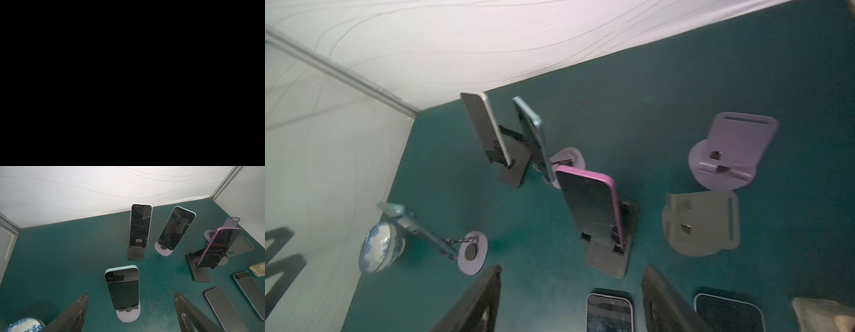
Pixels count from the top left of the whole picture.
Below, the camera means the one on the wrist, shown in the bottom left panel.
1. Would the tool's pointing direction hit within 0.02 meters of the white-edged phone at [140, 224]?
no
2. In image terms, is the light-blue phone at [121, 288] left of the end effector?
yes
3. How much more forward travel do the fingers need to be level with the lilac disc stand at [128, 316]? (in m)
about 0.112 meters
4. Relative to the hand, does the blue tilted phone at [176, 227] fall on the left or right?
right
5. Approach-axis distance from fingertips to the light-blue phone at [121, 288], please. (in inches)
about 3.5 inches
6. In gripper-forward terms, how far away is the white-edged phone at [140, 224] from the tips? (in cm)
about 26.5 centimeters
